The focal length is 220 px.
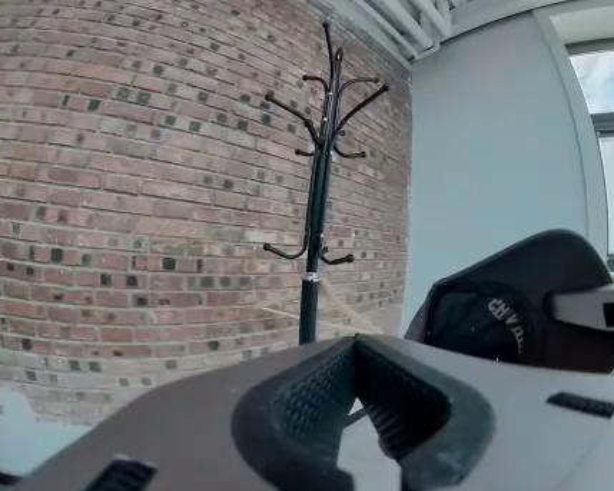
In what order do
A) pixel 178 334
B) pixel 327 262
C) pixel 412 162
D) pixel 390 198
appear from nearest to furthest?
pixel 327 262
pixel 178 334
pixel 390 198
pixel 412 162

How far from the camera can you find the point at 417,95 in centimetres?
133.6

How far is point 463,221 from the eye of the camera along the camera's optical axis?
3.523ft

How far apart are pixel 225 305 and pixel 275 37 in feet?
3.92

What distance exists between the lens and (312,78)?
68.5 cm

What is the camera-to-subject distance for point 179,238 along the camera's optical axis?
2.346 feet

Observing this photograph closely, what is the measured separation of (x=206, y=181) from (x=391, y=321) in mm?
1310

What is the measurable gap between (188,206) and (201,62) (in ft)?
1.83

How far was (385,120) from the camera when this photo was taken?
3.960 feet

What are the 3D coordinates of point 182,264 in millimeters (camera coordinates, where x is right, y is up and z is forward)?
(-428, -67, 725)

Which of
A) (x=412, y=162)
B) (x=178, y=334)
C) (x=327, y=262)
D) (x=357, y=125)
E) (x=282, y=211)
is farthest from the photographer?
(x=412, y=162)

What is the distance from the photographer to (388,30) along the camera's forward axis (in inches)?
38.90

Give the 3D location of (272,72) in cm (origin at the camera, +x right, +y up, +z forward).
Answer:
(-18.7, 75.7, 80.7)

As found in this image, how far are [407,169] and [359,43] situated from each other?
93.8cm

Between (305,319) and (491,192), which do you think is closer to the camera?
(305,319)

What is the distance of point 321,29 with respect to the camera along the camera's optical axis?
0.90 metres

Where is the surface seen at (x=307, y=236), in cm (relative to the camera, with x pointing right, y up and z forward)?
(-0.1, 2.5, 63.5)

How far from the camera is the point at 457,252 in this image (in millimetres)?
1103

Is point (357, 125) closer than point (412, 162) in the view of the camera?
Yes

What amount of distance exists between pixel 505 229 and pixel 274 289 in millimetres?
1218

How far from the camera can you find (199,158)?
0.72m

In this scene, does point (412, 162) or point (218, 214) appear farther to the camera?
point (412, 162)

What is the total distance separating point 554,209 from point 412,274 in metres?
0.95
